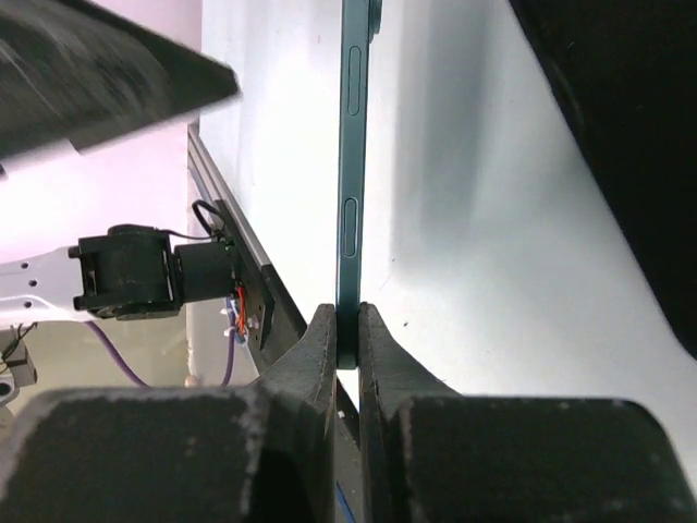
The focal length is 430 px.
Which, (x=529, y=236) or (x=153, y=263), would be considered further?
(x=153, y=263)

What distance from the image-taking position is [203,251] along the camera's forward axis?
0.45 m

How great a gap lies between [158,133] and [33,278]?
0.35 m

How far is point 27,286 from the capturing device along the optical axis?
361mm

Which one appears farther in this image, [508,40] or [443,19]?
[443,19]

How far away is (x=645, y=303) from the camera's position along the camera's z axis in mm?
118

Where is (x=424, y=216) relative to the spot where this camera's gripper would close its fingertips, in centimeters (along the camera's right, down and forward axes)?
(3.4, -3.9, 4.9)

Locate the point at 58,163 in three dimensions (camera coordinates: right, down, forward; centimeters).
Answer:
(-42.6, -14.5, 60.8)

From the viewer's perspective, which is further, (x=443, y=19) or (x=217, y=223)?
(x=217, y=223)

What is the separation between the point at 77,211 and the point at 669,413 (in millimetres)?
757

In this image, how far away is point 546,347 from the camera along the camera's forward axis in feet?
0.49

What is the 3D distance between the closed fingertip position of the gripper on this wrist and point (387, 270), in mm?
84

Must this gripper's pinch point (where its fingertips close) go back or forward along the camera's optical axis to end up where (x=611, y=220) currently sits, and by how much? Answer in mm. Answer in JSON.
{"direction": "back", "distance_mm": 26}

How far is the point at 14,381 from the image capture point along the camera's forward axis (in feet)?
2.65

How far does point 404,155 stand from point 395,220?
0.108 ft

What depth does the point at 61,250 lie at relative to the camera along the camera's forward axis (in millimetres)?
380

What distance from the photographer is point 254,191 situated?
41.7 cm

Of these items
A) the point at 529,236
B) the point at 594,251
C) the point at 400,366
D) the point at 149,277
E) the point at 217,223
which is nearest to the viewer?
the point at 400,366

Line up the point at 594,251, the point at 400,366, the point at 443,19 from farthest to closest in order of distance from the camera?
the point at 443,19 → the point at 594,251 → the point at 400,366

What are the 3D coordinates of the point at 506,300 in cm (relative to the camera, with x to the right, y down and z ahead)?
(5.8, 1.4, 16.1)

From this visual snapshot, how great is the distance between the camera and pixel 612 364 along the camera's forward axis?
0.13 metres

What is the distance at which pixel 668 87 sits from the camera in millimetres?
106

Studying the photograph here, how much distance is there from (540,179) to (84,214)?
0.71 m

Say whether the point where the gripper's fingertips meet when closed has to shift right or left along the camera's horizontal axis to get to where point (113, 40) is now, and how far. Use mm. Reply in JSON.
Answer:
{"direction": "left", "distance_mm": 95}

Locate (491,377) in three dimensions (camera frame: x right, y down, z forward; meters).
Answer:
(0.056, 0.046, 0.172)

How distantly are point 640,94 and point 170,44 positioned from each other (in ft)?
0.56

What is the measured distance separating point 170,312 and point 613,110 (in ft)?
1.32
